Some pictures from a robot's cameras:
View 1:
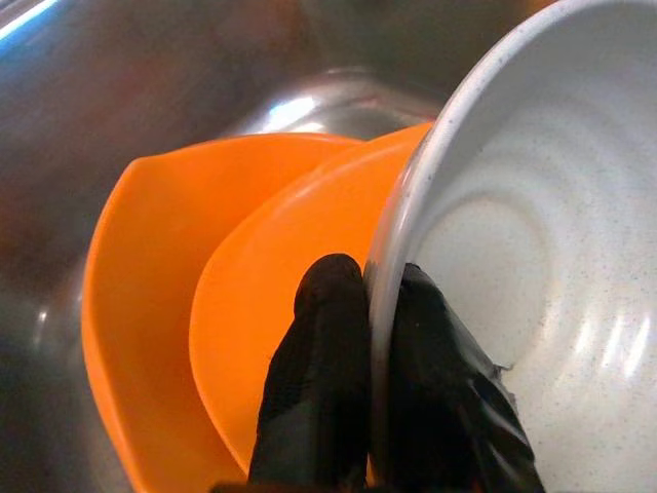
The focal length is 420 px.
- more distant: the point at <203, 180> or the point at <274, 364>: The point at <203, 180>.
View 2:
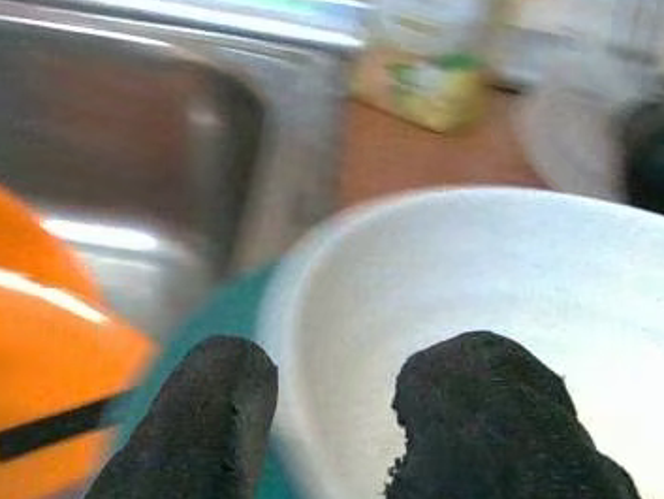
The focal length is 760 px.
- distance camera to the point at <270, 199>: 34cm.
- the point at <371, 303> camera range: 19cm.
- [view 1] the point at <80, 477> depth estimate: 21cm.
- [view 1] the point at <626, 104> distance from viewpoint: 12cm.
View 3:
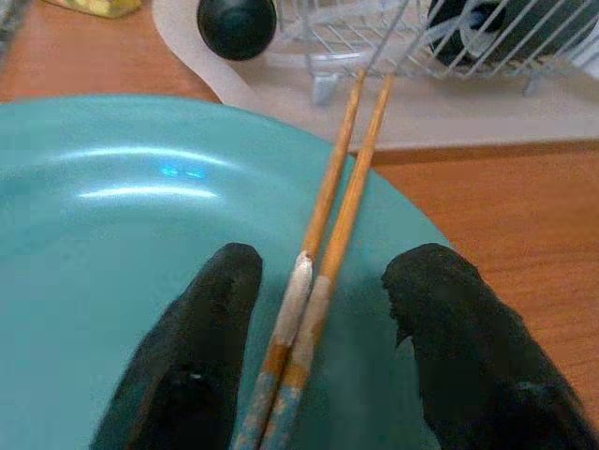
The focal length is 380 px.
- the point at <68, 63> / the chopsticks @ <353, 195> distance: 22cm.
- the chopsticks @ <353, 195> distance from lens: 15cm.
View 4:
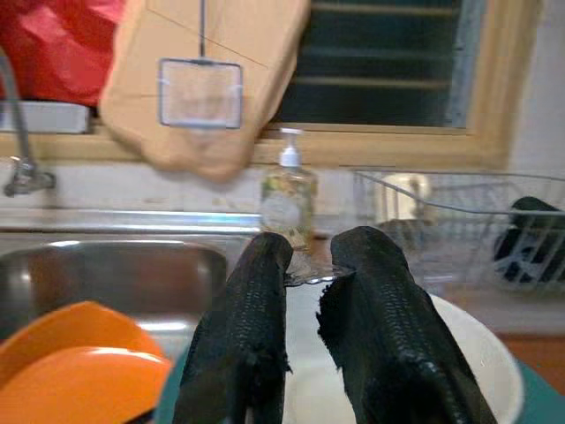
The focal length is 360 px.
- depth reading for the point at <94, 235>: 58cm.
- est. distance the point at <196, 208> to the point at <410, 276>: 58cm.
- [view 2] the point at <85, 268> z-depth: 44cm.
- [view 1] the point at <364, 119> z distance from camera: 30cm.
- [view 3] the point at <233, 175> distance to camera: 16cm.
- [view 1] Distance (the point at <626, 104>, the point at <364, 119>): 20cm.
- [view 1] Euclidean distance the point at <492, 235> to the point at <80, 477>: 24cm.
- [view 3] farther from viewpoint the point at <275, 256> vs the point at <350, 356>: The point at <275, 256>.
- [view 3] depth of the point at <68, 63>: 25cm.
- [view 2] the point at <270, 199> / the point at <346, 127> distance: 10cm.
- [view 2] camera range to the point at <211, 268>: 48cm.
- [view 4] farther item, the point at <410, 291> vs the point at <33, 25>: The point at <33, 25>.
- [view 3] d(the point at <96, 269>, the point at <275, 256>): 6cm.
